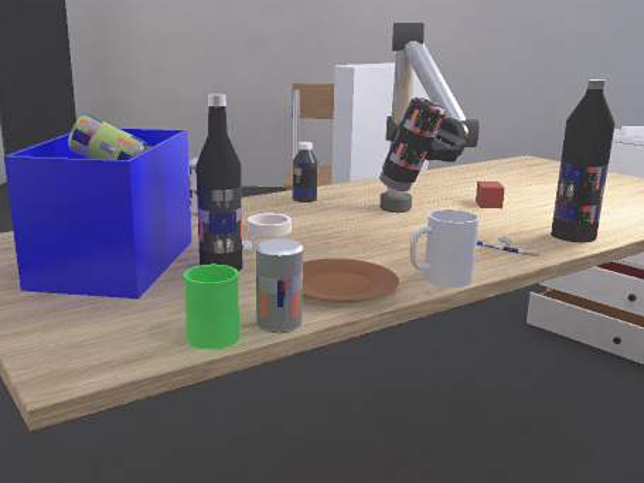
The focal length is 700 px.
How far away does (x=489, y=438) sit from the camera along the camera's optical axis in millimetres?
2041

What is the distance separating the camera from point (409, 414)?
2150mm

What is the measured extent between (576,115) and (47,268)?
1009mm

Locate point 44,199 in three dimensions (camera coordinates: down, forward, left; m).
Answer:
(-0.065, 1.054, 0.427)

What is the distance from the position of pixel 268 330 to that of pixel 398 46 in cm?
73.2

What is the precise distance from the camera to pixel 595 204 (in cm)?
140.5

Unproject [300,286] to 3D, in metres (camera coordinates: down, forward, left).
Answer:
(0.064, 0.982, 0.030)

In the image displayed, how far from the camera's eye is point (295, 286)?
3.180 ft

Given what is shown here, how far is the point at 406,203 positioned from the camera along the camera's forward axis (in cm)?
160.7

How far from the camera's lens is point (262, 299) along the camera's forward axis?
3.196 ft

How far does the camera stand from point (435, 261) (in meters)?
1.171

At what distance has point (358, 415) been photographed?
213.2 centimetres

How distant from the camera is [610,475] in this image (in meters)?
1.896

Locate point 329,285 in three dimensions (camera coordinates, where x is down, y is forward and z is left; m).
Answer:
(0.073, 1.156, -0.011)

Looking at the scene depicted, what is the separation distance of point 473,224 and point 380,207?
1.643 ft
